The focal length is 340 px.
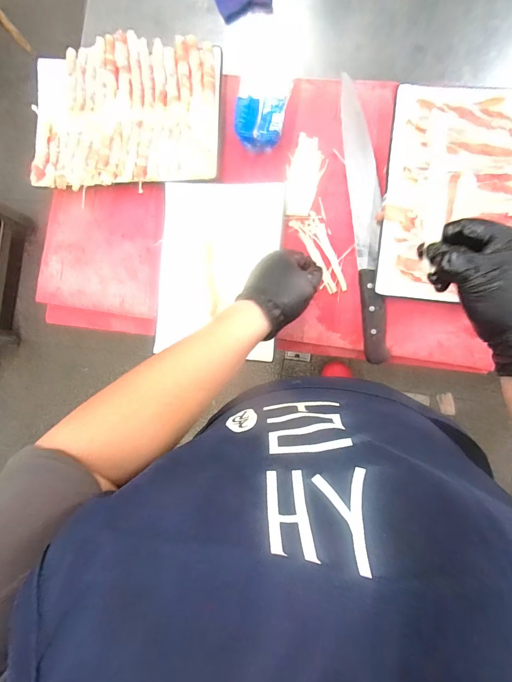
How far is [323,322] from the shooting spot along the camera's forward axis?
492mm

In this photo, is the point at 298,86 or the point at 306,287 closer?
the point at 306,287

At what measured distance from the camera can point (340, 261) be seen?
19.30 inches

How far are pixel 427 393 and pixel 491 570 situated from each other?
3.760 ft

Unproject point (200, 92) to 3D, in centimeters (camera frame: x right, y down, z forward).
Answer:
(-8.2, -36.9, 50.4)

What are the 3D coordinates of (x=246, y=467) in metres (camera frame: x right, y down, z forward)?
(-0.007, 0.098, 0.265)

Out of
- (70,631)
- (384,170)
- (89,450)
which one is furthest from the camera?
(384,170)

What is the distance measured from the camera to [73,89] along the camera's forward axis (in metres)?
0.522

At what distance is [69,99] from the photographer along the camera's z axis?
0.521 meters

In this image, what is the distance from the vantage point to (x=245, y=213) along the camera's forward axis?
0.512 meters

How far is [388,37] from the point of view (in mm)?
541

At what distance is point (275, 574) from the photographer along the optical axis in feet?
0.593

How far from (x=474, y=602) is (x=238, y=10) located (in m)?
0.815

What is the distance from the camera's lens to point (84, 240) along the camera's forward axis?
54.6cm

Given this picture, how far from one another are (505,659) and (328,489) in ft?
0.385

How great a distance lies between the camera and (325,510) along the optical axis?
231 millimetres

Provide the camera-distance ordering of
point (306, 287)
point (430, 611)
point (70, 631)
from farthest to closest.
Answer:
point (306, 287)
point (430, 611)
point (70, 631)

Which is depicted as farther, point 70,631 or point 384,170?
point 384,170

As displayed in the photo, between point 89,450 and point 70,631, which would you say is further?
point 89,450

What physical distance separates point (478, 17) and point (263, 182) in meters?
0.416

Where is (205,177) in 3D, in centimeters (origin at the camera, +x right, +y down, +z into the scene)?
(-7.7, -24.6, 51.1)

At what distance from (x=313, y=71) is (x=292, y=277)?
1.382 ft

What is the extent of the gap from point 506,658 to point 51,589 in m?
0.210
